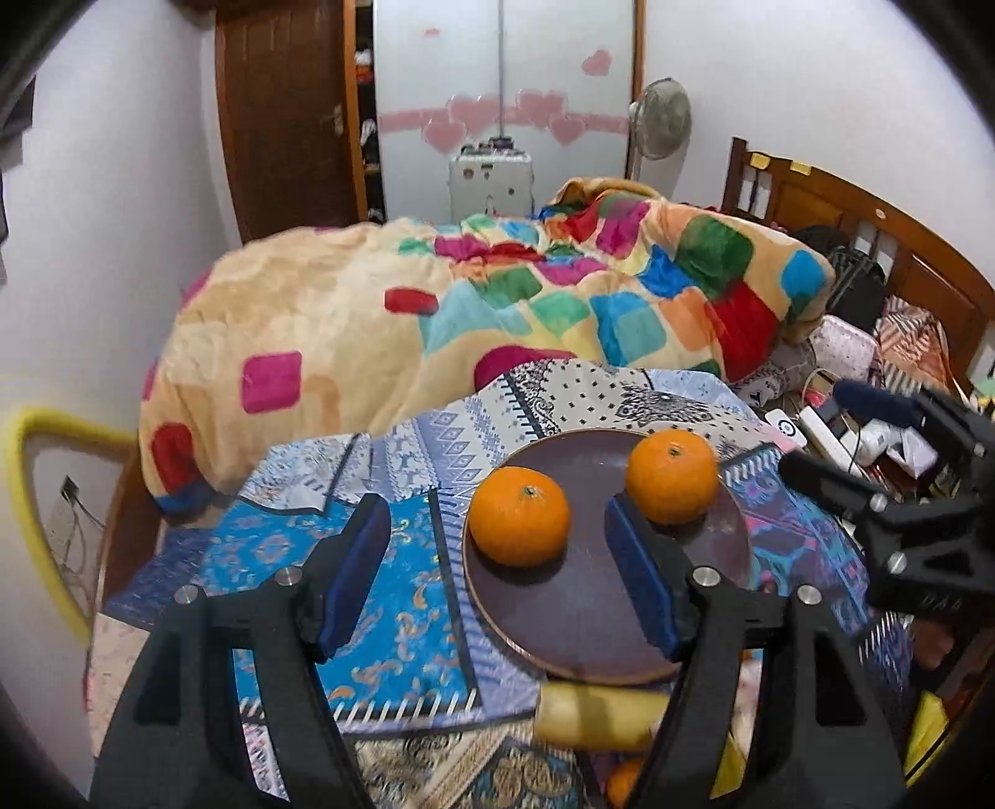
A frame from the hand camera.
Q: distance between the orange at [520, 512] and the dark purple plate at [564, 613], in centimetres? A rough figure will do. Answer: 7 centimetres.
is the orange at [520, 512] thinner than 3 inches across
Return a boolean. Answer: True
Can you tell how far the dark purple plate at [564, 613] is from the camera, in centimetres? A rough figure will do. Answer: 20 centimetres.
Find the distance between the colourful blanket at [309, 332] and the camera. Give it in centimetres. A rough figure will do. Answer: 48 centimetres.
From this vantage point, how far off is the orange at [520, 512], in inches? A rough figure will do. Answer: 8 inches.
